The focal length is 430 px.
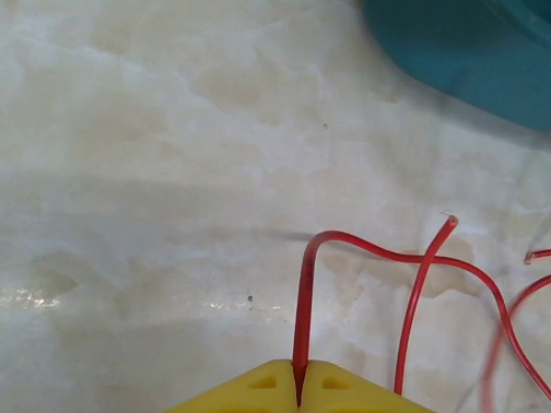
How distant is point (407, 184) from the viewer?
18.3 cm

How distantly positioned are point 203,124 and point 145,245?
0.155ft

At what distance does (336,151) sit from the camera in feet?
0.567

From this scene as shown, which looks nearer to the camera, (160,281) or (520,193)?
(160,281)

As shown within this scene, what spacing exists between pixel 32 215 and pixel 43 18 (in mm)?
64

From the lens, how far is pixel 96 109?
14.4cm

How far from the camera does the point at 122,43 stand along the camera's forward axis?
15.0 centimetres

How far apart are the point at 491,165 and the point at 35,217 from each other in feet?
0.625

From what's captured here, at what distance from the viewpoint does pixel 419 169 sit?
0.186 m

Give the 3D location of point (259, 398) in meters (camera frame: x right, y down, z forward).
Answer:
(-0.003, 0.033, 0.073)

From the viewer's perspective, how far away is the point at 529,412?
7.40 inches

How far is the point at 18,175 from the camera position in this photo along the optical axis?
5.23 inches

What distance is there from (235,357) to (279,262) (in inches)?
1.44

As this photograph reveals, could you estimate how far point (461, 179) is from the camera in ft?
0.636

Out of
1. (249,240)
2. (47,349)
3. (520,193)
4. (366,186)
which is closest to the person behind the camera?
(47,349)

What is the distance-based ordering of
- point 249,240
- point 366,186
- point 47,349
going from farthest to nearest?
point 366,186 → point 249,240 → point 47,349

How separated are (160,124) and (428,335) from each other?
134mm

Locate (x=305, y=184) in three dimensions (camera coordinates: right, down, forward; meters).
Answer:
(0.012, -0.008, 0.166)

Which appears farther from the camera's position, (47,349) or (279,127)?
(279,127)

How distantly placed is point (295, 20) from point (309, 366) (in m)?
0.140

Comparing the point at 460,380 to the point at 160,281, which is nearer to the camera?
the point at 160,281

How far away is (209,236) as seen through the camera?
0.150 m

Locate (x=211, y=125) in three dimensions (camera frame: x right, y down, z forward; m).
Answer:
(-0.023, -0.029, 0.157)
